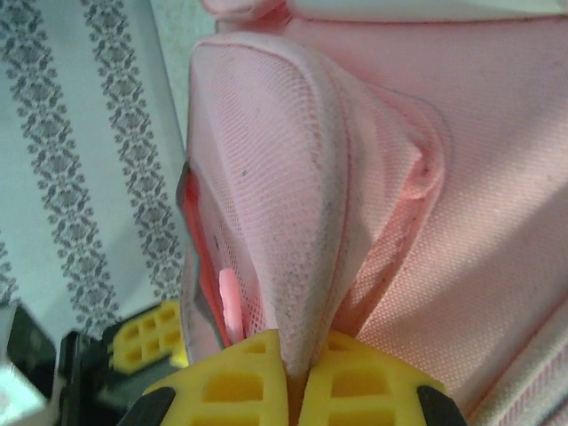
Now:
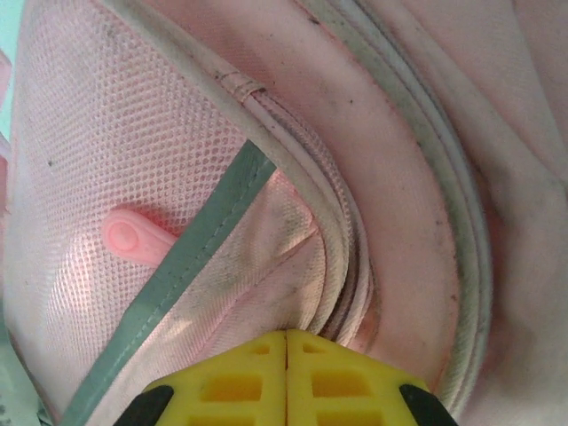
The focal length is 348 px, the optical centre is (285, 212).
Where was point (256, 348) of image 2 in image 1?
on the gripper
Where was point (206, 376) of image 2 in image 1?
on the gripper
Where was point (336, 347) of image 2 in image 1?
on the gripper
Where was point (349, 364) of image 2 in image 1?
on the gripper
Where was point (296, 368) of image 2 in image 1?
on the gripper
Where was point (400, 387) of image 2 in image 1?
on the gripper
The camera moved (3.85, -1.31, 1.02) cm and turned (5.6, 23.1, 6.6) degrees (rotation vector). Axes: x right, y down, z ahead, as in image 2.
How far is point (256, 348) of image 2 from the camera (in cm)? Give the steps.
Same point in image 1: it moves with the camera, so can't triangulate
Depth by eye ≈ 8.0 cm
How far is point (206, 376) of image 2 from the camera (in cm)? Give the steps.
Same point in image 1: it moves with the camera, so can't triangulate
Depth by eye ≈ 6.7 cm
